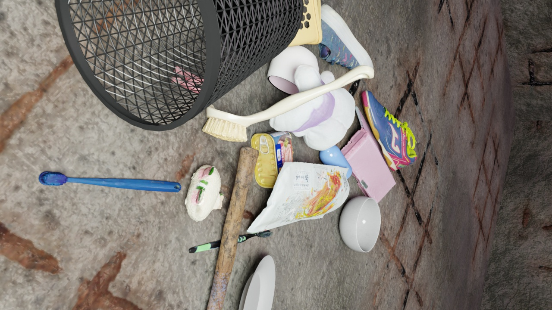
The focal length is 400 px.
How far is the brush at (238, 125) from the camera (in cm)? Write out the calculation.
Opposite edges: (205, 123), (373, 77)
True size parallel to the image plane ≈ 26.1 cm
Size in the image = √((373 - 205)² + (123 - 77)²) = 174 px
Distance = focal length · true size / size in the image = 400 · 26.1 / 174 = 60.0 cm
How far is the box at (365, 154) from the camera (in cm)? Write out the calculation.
Opposite edges: (355, 108), (392, 187)
True size parallel to the image plane ≈ 22.6 cm
Size in the image = √((392 - 355)² + (187 - 108)²) = 87 px
Distance = focal length · true size / size in the image = 400 · 22.6 / 87 = 103.9 cm
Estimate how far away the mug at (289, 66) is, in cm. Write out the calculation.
Opposite edges: (310, 51), (274, 86)
True size parallel to the image plane ≈ 9.4 cm
Size in the image = √((310 - 274)² + (86 - 51)²) = 50 px
Distance = focal length · true size / size in the image = 400 · 9.4 / 50 = 75.2 cm
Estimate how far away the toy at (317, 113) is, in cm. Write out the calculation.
Opposite edges: (294, 80), (355, 112)
True size parallel to the image plane ≈ 12.2 cm
Size in the image = √((355 - 294)² + (112 - 80)²) = 69 px
Distance = focal length · true size / size in the image = 400 · 12.2 / 69 = 70.7 cm
